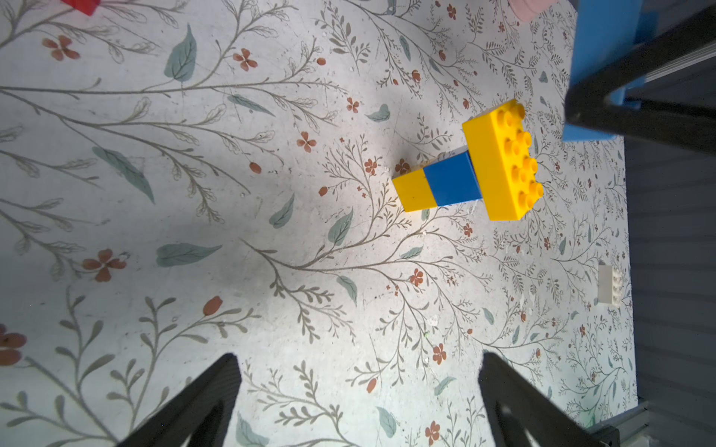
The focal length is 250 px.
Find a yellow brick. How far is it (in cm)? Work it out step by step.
Location: (498, 142)
Edges: (491, 111), (519, 219)
Apparent span = √((519 − 491)² + (219 − 111)²) = 112 px
Real span ≈ 6.1 cm
Depth = focal length × real span ÷ apparent span = 250 × 6.1 ÷ 112 = 13.6 cm
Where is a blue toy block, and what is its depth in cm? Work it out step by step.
Location: (451, 176)
Edges: (445, 159), (459, 202)
Apparent span = √((459 − 445)² + (202 − 159)²) = 45 px
Real span ≈ 3.1 cm
Depth = focal length × real span ÷ apparent span = 250 × 3.1 ÷ 45 = 17.2 cm
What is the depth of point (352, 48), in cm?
21.5
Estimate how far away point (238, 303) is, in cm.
15.6
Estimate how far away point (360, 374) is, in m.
0.20
